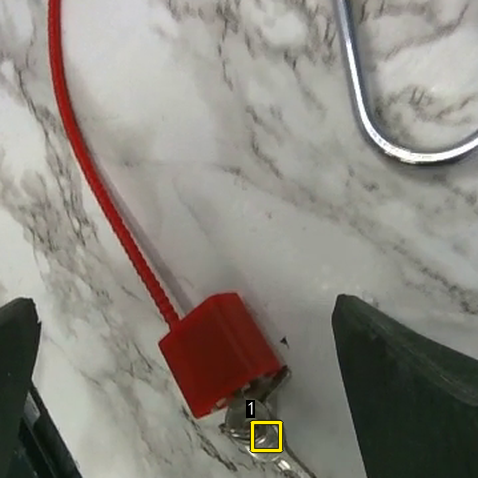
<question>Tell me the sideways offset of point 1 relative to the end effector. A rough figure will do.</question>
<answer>Right 3 centimeters</answer>
